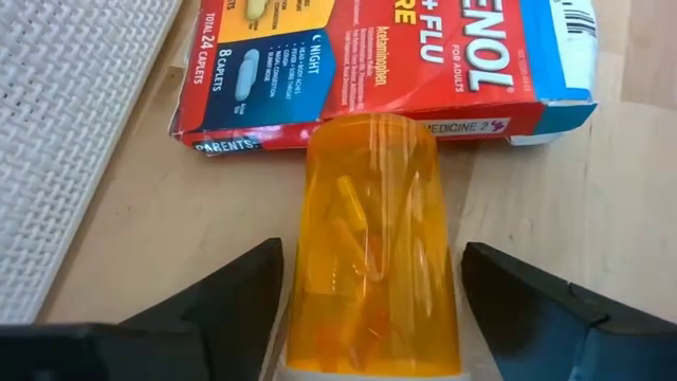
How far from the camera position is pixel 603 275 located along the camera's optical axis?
0.355 ft

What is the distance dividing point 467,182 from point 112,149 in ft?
0.434

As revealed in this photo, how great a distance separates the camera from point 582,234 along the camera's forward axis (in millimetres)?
113

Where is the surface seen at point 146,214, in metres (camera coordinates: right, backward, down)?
(-0.075, -0.131, 0.008)

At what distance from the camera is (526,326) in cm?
7.5

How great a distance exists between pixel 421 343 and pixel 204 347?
4.7cm

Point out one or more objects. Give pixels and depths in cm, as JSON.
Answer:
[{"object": "orange vial", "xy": [372, 229], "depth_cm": 8.3}]

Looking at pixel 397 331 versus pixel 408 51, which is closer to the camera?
pixel 397 331

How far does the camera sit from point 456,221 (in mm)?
118

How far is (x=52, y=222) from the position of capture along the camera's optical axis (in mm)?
111

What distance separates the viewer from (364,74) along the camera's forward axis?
0.112 meters

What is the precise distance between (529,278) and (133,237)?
5.18 inches

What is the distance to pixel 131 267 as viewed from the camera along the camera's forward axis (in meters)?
0.125

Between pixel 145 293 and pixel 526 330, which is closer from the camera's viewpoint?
pixel 526 330

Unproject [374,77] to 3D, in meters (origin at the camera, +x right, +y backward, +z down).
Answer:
(0.011, -0.111, -0.038)

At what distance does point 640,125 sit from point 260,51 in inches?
5.53

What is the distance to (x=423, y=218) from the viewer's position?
0.087 metres
